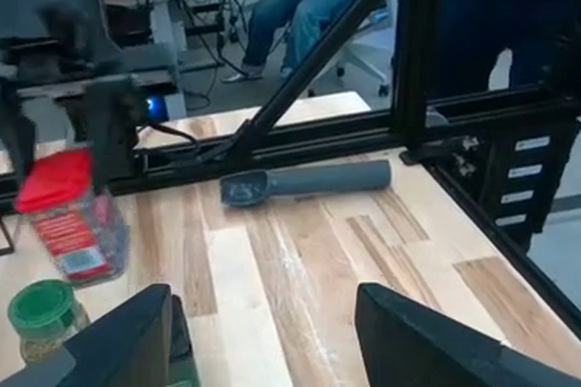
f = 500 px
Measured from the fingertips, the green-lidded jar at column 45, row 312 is 26.0 cm away.
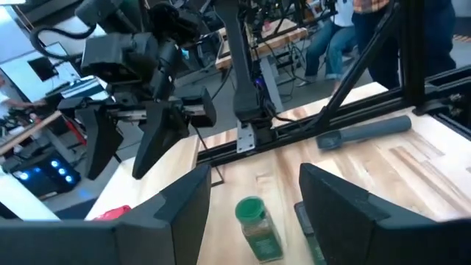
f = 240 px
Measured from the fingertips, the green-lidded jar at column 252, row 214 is 24.6 cm away.
